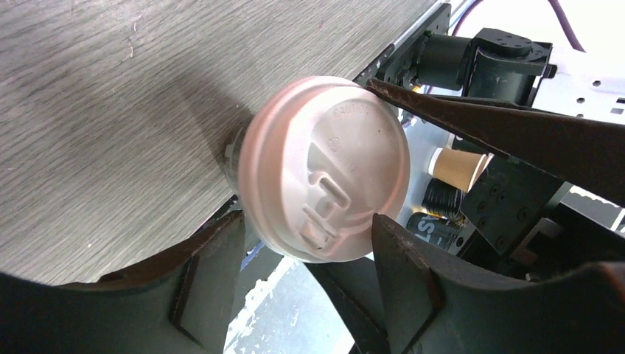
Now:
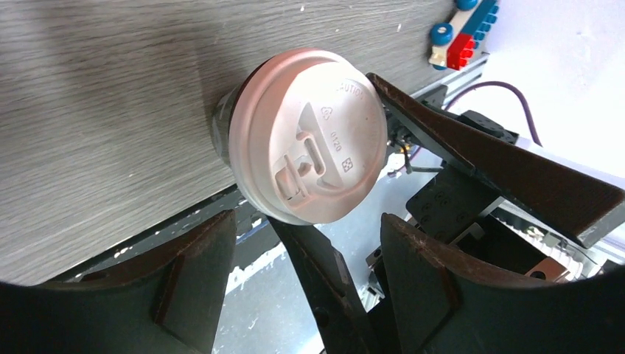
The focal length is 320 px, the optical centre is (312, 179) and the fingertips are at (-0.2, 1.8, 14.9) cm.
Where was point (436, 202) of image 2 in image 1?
[492, 198]
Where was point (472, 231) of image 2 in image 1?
[541, 228]
